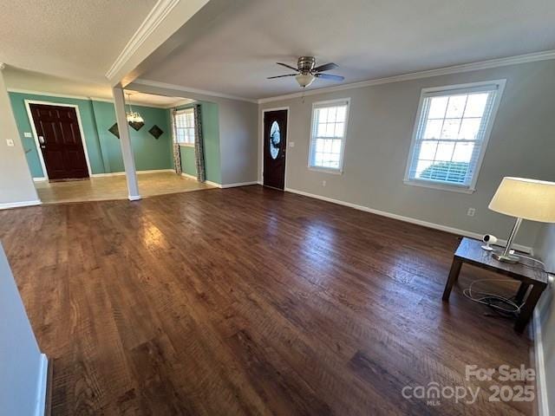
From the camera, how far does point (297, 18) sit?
6.68 feet

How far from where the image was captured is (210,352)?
1465mm

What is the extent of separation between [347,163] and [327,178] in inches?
24.3

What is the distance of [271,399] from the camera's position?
1.20 metres

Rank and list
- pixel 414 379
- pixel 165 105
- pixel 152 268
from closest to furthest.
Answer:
pixel 414 379, pixel 152 268, pixel 165 105

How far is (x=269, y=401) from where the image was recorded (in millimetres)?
1194

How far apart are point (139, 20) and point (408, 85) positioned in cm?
388

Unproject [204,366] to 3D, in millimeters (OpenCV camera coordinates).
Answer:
(-456, 985, 1374)

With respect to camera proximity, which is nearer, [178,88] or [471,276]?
[471,276]

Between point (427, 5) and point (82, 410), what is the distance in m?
3.55

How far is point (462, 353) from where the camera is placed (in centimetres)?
152

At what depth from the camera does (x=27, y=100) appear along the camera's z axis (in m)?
5.93

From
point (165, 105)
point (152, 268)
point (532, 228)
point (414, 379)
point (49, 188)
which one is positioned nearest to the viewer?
point (414, 379)

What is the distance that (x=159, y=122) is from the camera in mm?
8195

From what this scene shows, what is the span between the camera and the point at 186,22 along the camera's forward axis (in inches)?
67.7

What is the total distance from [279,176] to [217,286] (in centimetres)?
461

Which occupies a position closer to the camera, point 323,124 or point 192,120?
point 323,124

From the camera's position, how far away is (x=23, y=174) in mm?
4172

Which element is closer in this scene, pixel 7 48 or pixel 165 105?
pixel 7 48

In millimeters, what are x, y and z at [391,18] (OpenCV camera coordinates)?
(1036, -1721, 2006)

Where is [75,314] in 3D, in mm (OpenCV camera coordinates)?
(-1603, 841, 1748)

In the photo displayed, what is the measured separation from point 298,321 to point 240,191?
4614 mm

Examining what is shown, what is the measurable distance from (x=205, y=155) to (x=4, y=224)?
4.28 m
